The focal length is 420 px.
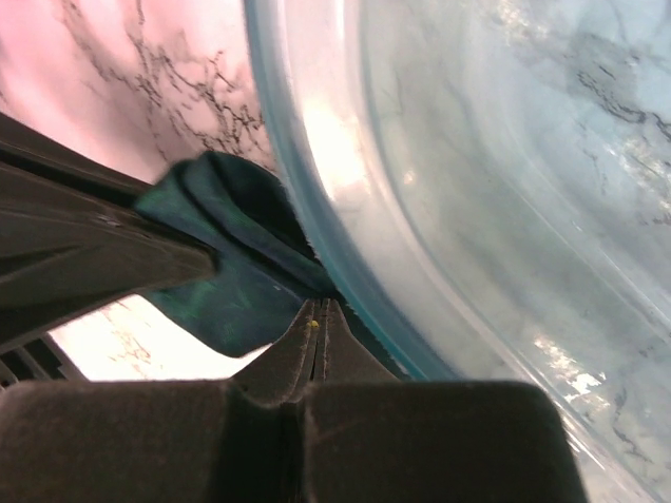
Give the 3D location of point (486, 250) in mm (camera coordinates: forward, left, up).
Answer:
(137, -50, 0)

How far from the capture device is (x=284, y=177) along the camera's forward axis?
0.15 metres

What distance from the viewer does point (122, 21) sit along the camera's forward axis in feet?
0.53

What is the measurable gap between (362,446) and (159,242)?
110mm

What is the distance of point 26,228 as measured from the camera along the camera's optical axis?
10.6 centimetres

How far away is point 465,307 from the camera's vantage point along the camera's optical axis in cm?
14.7

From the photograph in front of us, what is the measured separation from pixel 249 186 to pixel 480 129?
74 millimetres

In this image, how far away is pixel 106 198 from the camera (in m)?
0.12

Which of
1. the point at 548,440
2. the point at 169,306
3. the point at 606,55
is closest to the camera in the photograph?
the point at 548,440

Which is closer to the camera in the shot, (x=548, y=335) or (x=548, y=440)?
(x=548, y=440)

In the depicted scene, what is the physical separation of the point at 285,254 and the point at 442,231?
0.05m

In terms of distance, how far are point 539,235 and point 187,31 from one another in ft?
0.47

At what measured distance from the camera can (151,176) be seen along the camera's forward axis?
182 millimetres

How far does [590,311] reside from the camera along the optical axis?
0.13 m

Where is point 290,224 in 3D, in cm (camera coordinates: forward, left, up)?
(14.2, 1.5, 0.9)

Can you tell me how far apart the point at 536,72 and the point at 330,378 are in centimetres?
10.1

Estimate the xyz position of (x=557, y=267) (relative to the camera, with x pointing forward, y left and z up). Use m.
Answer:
(0.130, -0.071, -0.005)

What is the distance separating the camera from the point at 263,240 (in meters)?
0.13

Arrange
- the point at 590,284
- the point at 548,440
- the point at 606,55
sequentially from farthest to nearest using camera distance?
1. the point at 590,284
2. the point at 606,55
3. the point at 548,440

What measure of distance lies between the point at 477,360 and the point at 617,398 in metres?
0.05

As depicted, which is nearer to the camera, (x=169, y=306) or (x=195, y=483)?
(x=195, y=483)

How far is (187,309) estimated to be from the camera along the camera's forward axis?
0.15 metres

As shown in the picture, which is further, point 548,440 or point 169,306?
point 169,306
